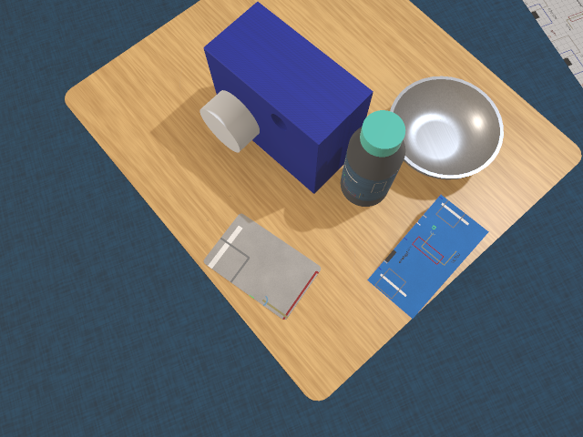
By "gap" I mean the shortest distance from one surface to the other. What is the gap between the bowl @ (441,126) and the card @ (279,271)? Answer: ~4.5 inches
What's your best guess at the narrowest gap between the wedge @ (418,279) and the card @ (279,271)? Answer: ~1.6 inches
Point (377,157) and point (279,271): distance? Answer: ~5.1 inches
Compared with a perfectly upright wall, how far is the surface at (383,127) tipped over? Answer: ~90°
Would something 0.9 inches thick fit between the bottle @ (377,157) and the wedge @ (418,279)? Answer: yep
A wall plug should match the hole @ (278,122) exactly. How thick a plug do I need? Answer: ~0.6 inches
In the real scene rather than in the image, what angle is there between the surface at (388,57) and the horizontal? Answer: ~0°
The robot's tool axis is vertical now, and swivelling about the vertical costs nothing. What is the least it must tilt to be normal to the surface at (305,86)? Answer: ~0°
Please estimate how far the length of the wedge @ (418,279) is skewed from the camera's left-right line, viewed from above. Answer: ~48°
